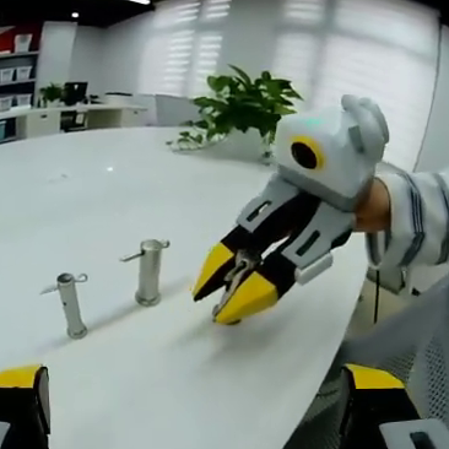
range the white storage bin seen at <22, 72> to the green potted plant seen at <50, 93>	1.964 m
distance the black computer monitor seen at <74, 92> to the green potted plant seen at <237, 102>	3.097 m
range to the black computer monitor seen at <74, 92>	2.738 m
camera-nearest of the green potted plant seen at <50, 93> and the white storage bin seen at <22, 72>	The green potted plant
